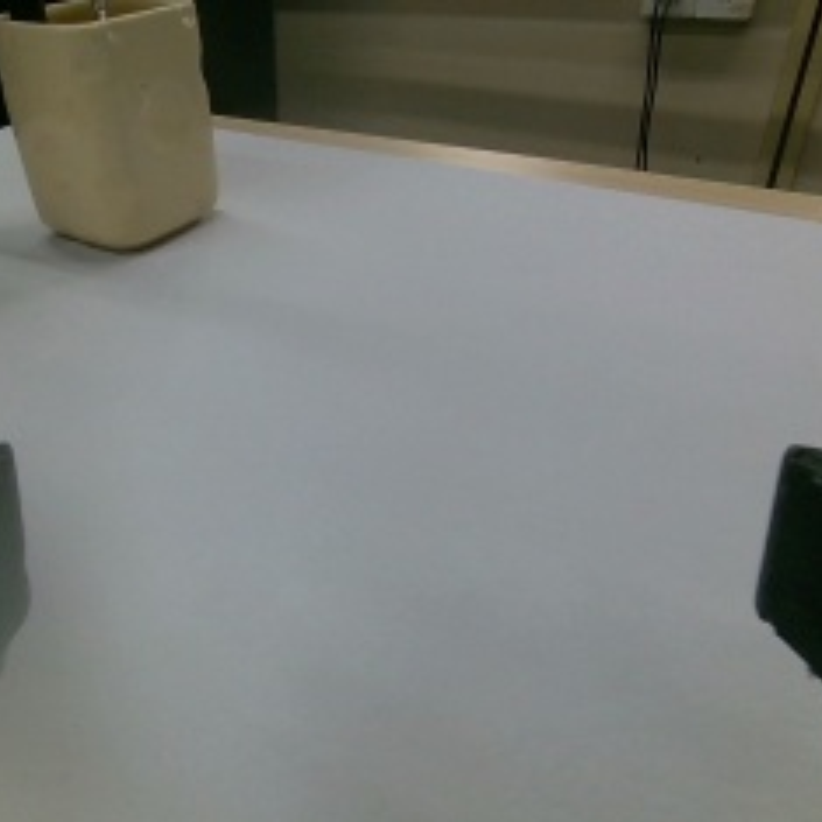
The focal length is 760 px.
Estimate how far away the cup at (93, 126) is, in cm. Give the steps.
True size ≈ 9.8 cm
Edge pixels: (15, 138), (209, 110)
Size in pixels = √((209 - 15)² + (138 - 110)²) = 196 px
Depth = focal length · true size / size in pixels = 760 · 9.8 / 196 = 38.0 cm
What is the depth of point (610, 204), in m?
0.403
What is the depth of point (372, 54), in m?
1.552
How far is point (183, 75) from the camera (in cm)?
37.1
